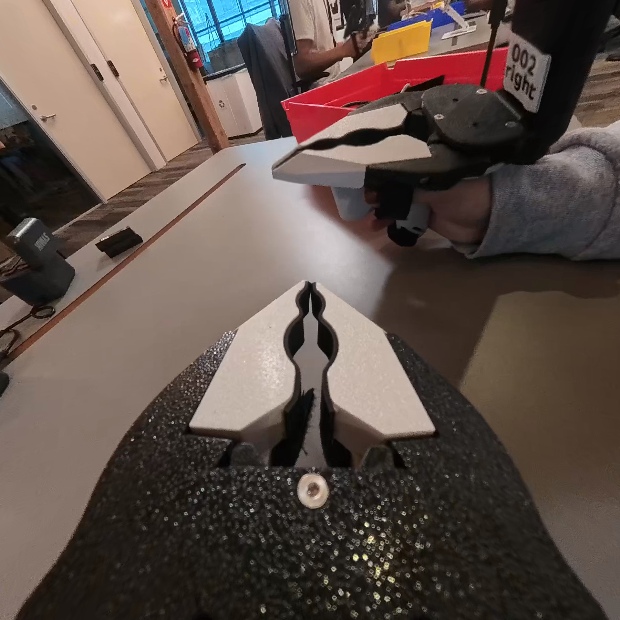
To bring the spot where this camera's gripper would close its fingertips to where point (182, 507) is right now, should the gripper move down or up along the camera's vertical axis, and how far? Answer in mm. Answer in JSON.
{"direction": "down", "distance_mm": 51}

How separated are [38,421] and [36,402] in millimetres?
26

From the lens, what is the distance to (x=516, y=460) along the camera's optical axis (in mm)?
133

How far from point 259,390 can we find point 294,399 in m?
0.011

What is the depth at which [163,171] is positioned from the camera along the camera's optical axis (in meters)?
3.743

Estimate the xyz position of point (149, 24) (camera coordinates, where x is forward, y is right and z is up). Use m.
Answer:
(3.609, -2.225, 3.968)

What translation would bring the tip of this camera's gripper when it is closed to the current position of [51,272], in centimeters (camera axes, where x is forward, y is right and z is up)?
(20.5, -35.5, 3.7)

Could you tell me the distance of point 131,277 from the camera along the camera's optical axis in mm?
361

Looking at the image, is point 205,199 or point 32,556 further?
point 205,199

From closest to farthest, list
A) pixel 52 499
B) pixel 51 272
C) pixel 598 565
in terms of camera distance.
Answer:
pixel 598 565 < pixel 52 499 < pixel 51 272

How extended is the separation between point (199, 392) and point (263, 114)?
2.219 m

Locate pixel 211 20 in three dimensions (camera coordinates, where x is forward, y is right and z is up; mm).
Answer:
(4230, -1594, 4702)

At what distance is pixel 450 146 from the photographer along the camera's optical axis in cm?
16.0

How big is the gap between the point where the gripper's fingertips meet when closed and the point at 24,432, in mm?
277

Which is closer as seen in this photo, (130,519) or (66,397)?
(130,519)

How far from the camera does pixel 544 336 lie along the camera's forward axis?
17.2 centimetres

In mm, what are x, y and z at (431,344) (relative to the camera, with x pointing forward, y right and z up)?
(189, 88, -25)

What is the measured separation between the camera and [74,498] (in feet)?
0.567

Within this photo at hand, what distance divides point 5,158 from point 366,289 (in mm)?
4187

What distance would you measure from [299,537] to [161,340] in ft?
0.853

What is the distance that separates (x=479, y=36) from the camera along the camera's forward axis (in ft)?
4.154

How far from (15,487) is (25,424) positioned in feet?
0.190

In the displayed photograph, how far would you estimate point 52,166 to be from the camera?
2936 millimetres

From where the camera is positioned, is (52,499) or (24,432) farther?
(24,432)

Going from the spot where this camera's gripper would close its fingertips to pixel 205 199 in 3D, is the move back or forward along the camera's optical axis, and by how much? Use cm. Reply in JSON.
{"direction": "forward", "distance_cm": 35.5}

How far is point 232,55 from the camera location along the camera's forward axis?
13.571 ft

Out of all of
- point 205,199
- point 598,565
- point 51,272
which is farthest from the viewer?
point 205,199
